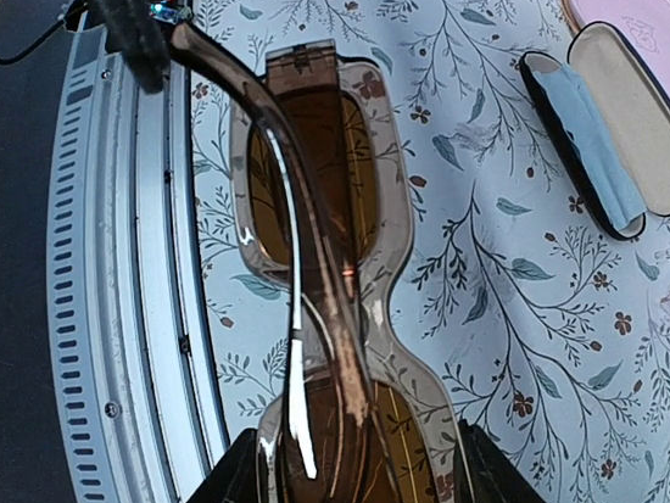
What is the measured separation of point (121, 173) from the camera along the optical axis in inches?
11.24

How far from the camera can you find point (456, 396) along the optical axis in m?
0.238

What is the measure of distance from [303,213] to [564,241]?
23.7 cm

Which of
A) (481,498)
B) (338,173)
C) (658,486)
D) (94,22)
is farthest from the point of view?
(94,22)

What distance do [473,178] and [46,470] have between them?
1.247 feet

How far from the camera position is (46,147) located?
29.6 cm

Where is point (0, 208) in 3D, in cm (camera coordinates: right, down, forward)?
(-29.6, -3.4, 28.4)

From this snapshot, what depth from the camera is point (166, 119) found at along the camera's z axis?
0.296 metres

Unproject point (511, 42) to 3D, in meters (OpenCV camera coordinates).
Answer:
(0.150, -0.180, 0.304)

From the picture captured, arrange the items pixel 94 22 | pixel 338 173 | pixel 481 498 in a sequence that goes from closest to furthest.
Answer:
pixel 481 498 → pixel 338 173 → pixel 94 22

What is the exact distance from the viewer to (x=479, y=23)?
1.018ft

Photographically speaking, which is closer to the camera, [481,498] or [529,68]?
[481,498]

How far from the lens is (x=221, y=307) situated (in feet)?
0.848

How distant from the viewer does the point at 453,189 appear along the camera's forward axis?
0.272 metres

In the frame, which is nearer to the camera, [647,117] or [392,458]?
[392,458]

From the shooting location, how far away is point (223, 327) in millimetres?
255

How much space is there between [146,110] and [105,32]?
127 mm

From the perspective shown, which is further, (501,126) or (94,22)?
(94,22)

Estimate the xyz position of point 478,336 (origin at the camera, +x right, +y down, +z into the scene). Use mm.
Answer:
(89, 54, 246)

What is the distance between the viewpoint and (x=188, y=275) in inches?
10.41

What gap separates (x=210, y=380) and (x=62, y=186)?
19.7 centimetres

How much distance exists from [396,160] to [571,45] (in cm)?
28.3

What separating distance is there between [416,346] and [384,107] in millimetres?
178
